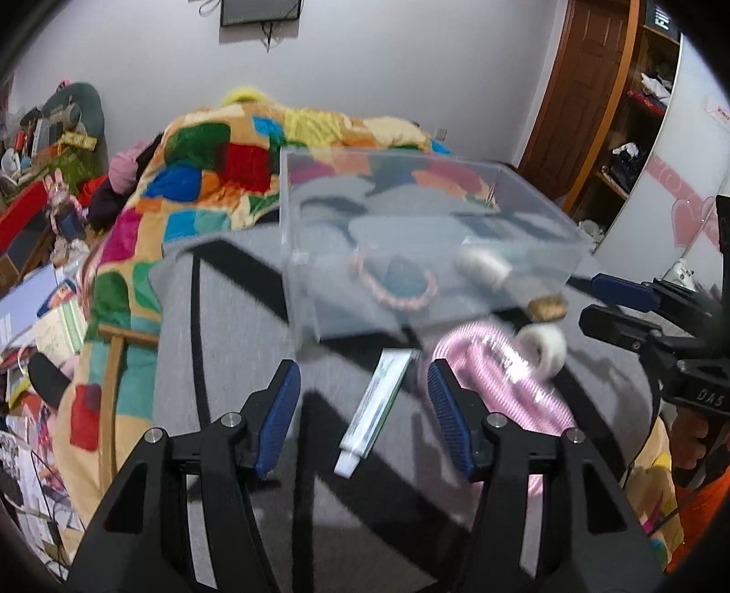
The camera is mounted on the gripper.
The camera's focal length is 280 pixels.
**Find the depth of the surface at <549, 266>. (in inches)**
~7.5 in

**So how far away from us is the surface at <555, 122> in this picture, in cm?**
~150.8 cm

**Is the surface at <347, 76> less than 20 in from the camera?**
no

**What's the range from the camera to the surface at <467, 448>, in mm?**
~66 mm

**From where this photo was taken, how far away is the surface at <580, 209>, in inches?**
~45.9 in

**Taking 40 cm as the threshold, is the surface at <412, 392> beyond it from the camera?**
no

